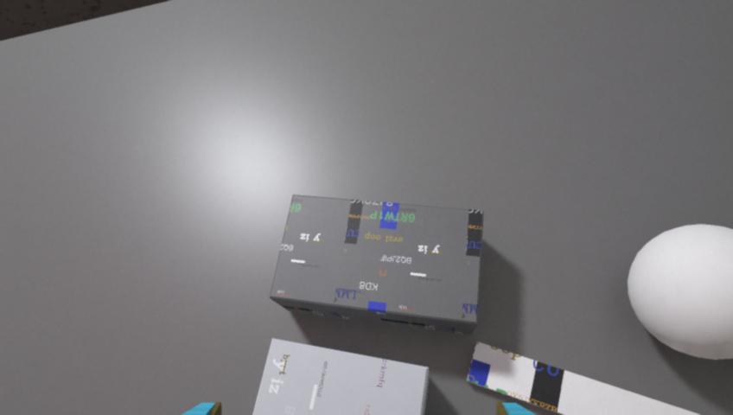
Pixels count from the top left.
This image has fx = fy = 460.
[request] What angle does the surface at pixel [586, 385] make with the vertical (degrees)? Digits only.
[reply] 90
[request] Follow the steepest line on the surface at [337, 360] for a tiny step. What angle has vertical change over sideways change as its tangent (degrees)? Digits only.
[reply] 0
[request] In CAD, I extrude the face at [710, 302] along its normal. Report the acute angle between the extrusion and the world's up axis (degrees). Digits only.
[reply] 36
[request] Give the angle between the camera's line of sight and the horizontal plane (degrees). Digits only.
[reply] 65
